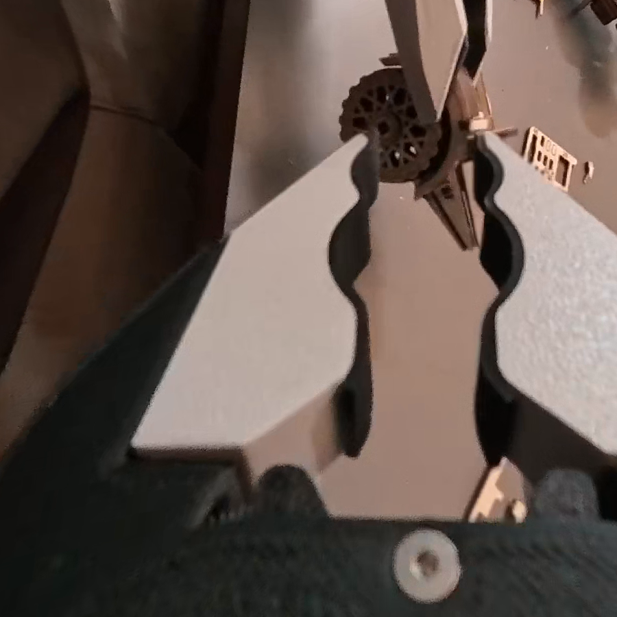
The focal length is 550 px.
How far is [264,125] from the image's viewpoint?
192 millimetres

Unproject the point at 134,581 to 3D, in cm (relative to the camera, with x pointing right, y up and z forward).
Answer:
(-1.4, -2.2, 6.0)

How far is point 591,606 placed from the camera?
0.164 feet

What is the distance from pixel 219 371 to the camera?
80 millimetres

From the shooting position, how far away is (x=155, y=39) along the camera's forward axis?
0.256 metres

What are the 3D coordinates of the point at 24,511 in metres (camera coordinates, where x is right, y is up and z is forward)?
(-0.027, -0.019, 0.071)

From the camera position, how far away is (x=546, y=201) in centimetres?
9.5

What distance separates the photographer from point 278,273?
0.092 metres

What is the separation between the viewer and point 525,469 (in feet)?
0.256

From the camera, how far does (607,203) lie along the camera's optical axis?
0.274 metres

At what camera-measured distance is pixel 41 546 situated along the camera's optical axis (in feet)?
0.224
